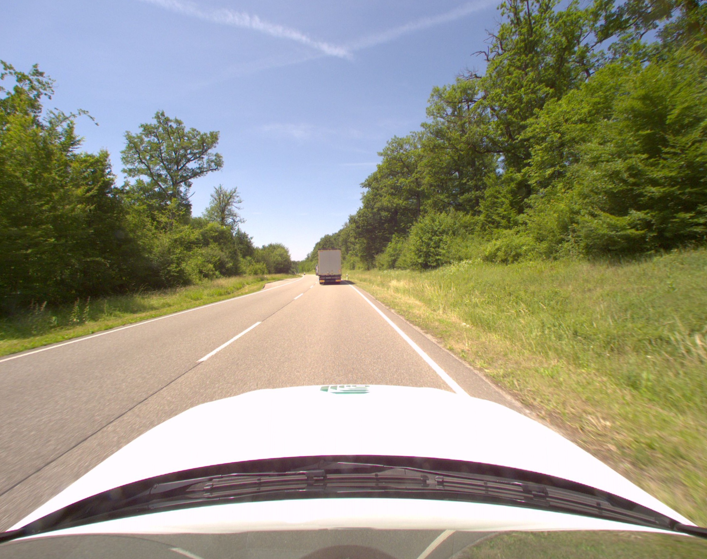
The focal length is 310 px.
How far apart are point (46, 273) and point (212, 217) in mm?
69585

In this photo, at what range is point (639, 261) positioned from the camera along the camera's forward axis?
9.16 meters

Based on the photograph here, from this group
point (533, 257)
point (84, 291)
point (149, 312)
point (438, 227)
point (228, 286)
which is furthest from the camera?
point (228, 286)

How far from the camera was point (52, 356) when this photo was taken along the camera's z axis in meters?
5.71

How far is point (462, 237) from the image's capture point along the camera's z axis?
25.1 m

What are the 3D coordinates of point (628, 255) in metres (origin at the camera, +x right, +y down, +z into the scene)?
(8.46, -0.76, 9.80)

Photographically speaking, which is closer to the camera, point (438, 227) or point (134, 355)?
point (134, 355)

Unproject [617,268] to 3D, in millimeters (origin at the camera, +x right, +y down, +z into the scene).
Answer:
(7735, -326, 9321)

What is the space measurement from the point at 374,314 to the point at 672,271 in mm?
7514

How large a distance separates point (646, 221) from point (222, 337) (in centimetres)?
1263

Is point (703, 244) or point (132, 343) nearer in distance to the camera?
point (132, 343)

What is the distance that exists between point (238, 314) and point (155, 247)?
64.1 feet

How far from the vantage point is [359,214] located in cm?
6782

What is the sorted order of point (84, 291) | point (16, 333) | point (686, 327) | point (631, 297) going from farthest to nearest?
point (84, 291)
point (16, 333)
point (631, 297)
point (686, 327)

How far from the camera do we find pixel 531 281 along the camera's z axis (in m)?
11.8

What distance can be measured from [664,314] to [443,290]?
9.85 metres

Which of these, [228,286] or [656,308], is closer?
[656,308]

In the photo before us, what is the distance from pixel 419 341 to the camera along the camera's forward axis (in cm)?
658

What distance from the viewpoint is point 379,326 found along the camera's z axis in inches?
331

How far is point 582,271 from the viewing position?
1041 cm

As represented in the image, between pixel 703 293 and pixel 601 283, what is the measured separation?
2.68 meters

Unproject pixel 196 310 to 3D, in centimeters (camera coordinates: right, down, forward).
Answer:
(-674, 129, 1281)

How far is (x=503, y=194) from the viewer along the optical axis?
2568 centimetres
